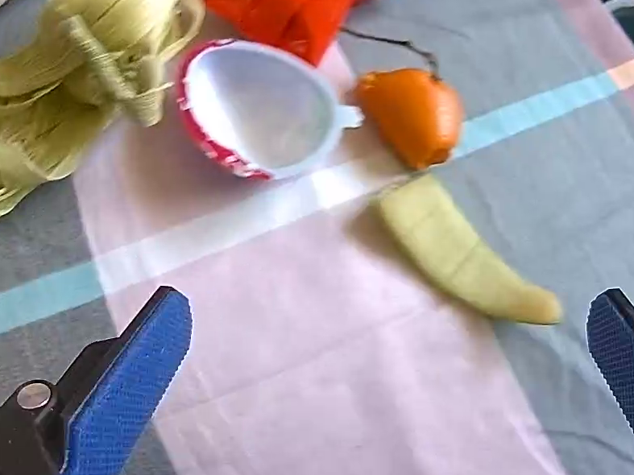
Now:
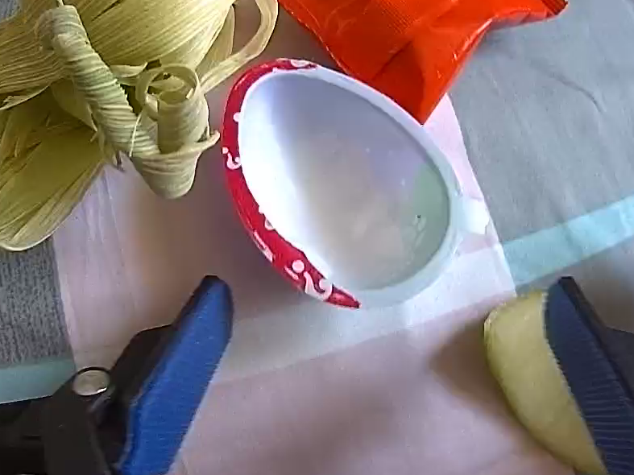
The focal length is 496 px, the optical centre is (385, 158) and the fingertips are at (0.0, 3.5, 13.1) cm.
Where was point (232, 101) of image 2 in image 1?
[180, 70]
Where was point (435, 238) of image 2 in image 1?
[323, 135]
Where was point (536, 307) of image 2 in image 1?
[421, 186]
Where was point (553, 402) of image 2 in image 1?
[451, 257]
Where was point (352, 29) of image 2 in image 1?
[258, 13]
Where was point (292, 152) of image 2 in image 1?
[226, 97]
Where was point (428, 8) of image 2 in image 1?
out of view
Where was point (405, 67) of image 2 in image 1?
[298, 31]
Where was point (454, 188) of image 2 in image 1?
[335, 103]
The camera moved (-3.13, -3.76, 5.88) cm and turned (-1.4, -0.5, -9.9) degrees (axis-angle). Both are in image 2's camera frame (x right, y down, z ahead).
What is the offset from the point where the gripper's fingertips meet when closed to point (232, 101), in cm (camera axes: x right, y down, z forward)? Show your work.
Match in image 1: (180, 70)
Lens distortion: too large to triangulate
Depth by eye ≈ 12.4 cm
Right of the camera ≈ -4.0 cm
Down from the camera ≈ -1.5 cm
From the fingertips = (right, down, depth) - fingertips = (-4.0, -1.5, 12.4) - (0.0, 3.5, 13.1) = (-4.0, -5.0, -0.7) cm
Would closing now pinch that exact spot? no
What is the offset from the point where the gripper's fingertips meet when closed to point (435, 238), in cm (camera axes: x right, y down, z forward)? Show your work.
Match in image 1: (323, 135)
Lens distortion: small
Corrected for the turn = (323, 135) rotated by (1.4, 0.5, 9.9) degrees = (333, 113)
Shift in y = 113 - 238 = -125 px
Pixels from centre = 113 - 158 = -45 px
Depth = (focal length * move down - pixels from centre * move ahead) / shift = (496 * (-3.76) - (-45) * 5.88) / (-125) = (-1864.96 - (-264.6)) / (-125) = -1600.36 / (-125) = 12.8 cm
Right of the camera = (x - centre x) * depth / focal length = (435 - 385) * 12.8 / 496 = 1.3 cm
Down from the camera = (y - centre y) * depth / focal length = (238 - 158) * 12.8 / 496 = 2.1 cm
From the fingertips = (right, down, depth) - fingertips = (1.3, 2.1, 12.8) - (0.0, 3.5, 13.1) = (1.3, -1.4, -0.3) cm
Would closing now pinch that exact spot? maybe
